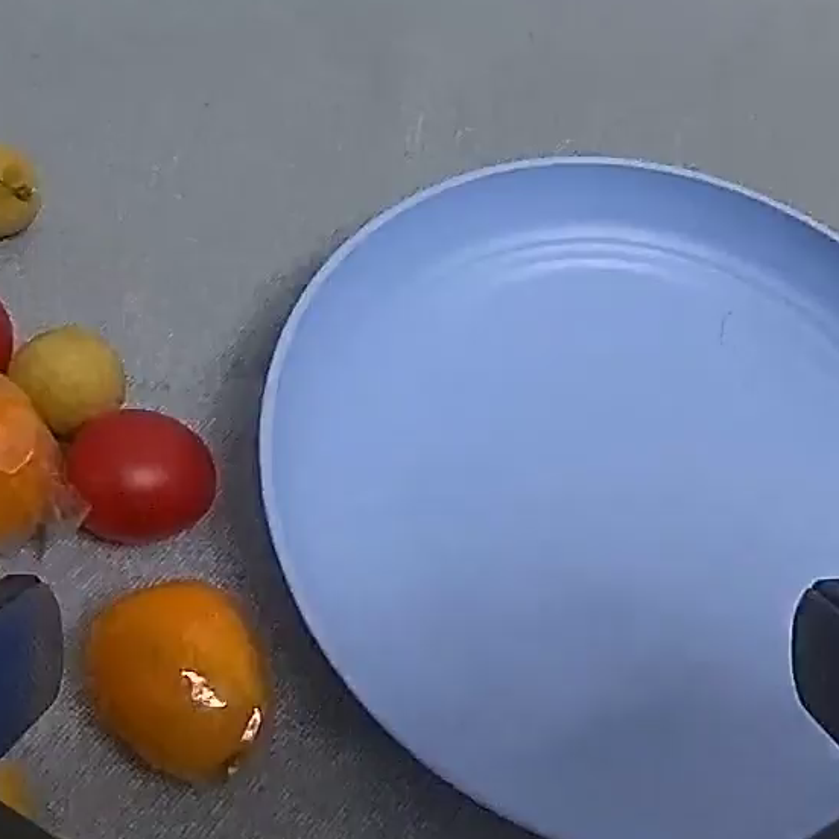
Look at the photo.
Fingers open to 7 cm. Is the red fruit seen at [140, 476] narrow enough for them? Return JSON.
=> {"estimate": true}
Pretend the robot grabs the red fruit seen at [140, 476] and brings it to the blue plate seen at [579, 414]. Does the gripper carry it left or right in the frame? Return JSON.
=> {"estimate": "right"}
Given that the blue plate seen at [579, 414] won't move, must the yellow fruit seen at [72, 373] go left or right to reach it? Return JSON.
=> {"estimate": "right"}
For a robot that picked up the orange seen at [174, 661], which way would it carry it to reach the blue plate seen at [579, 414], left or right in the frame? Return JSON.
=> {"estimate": "right"}
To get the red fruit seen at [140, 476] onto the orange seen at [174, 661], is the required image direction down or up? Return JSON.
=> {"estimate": "down"}
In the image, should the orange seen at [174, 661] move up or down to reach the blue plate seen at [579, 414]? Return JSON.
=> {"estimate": "up"}
